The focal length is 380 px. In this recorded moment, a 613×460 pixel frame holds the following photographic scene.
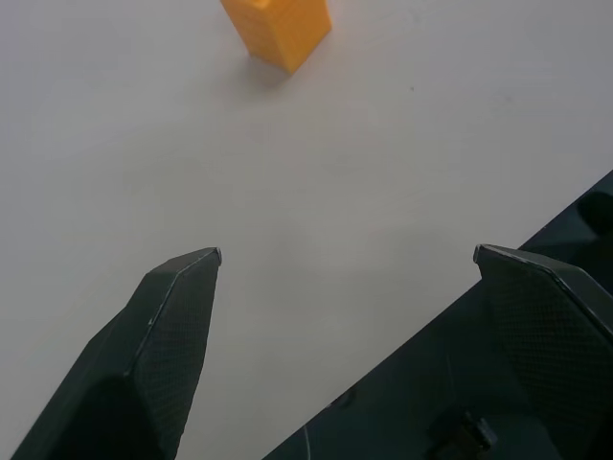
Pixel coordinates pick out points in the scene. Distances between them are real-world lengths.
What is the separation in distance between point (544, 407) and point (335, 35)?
169mm

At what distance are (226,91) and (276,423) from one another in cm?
14.9

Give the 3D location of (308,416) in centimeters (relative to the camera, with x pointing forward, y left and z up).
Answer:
(12.7, -0.1, -6.3)

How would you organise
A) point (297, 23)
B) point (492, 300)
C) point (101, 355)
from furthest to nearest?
point (297, 23)
point (492, 300)
point (101, 355)

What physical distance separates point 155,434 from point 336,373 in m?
0.08

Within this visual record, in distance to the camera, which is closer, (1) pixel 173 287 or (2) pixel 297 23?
(1) pixel 173 287

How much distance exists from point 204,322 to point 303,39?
13.9cm

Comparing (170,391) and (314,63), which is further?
(314,63)

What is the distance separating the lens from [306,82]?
0.573 ft

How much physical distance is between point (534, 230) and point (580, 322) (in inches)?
3.06

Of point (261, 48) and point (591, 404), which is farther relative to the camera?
point (261, 48)

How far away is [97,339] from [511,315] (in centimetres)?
8.3

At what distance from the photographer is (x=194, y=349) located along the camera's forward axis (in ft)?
0.26

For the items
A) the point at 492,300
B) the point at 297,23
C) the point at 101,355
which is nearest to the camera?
the point at 101,355

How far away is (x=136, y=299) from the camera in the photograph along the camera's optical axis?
0.07 m

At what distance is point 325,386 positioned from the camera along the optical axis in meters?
0.13

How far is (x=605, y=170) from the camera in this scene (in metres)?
0.13

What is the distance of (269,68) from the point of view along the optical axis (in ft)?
0.60

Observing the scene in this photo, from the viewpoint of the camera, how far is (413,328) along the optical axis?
0.13m

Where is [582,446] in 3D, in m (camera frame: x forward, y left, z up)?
(0.062, -0.046, -0.036)

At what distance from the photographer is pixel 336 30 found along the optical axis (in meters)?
0.18

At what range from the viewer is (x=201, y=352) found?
0.08m

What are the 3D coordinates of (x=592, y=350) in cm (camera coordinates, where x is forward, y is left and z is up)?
(6.0, -4.6, -1.9)
